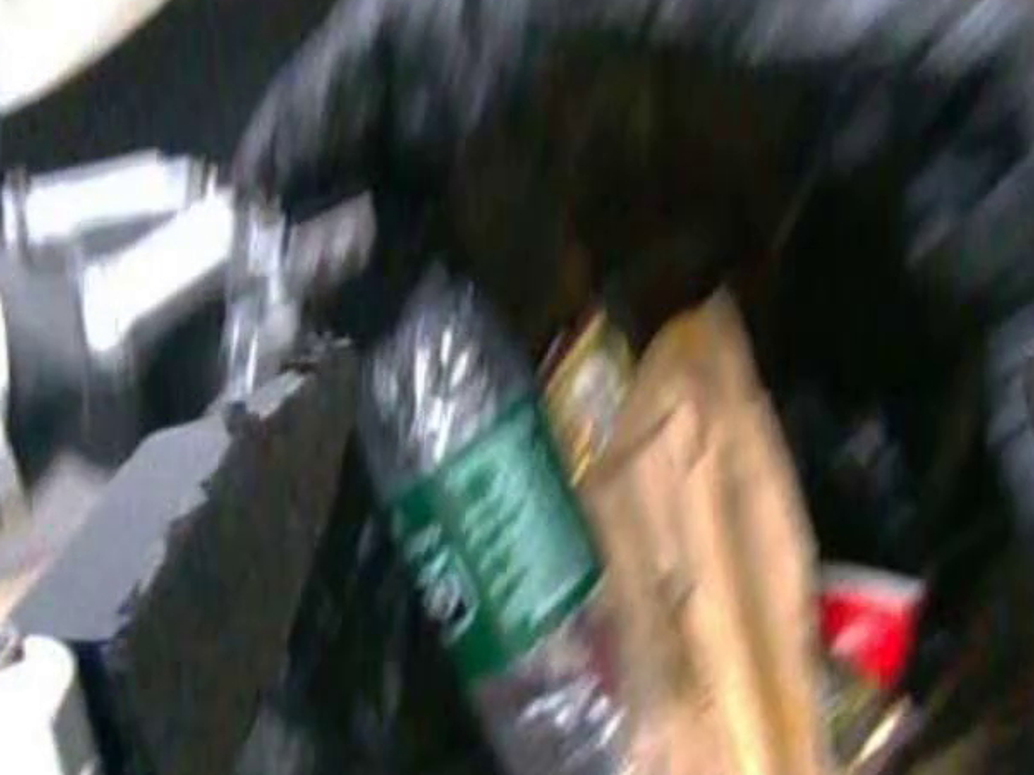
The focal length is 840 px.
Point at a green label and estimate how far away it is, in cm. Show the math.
Position in the image: (490, 533)
Edge pixels: (414, 578), (576, 506)
Size in pixels = √((576 - 414)² + (578 - 506)²) = 177 px
Real size ≈ 5.8 cm
Depth = focal length · real size / size in pixels = 840 · 5.8 / 177 = 27.5 cm
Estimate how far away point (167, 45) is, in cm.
52.2
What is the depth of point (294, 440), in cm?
10.7
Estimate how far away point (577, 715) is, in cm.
29.3
